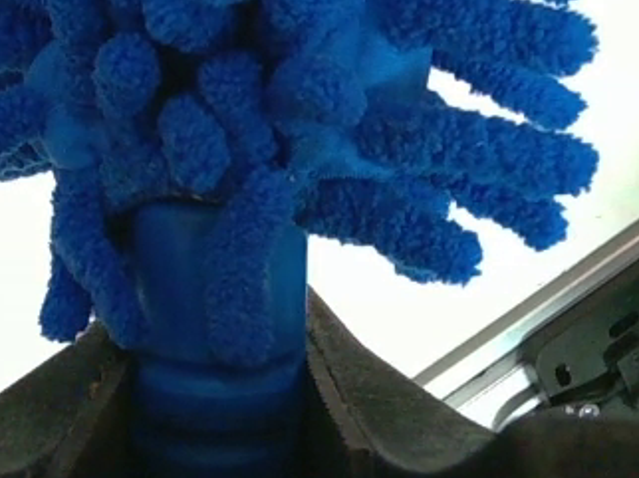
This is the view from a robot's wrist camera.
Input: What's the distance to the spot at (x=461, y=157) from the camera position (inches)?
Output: Somewhere near 3.7 in.
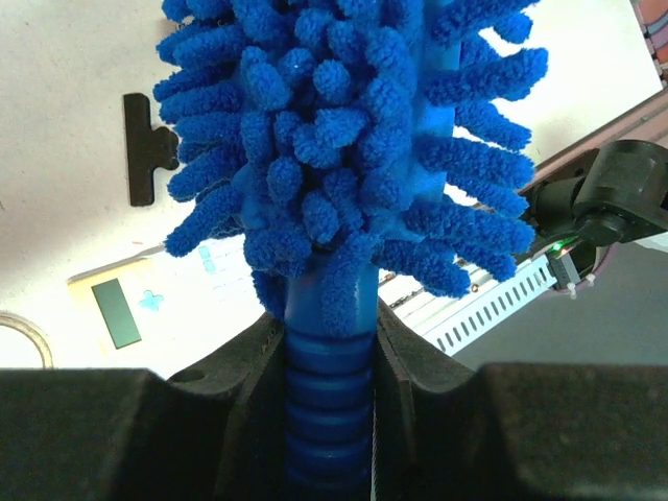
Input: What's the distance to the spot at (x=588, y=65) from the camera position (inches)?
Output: Somewhere near 19.5 in.
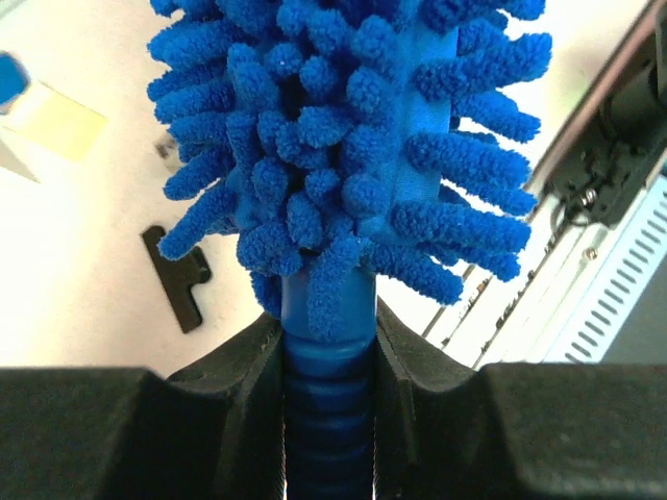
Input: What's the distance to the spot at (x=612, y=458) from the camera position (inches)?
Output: Somewhere near 1.2 in.
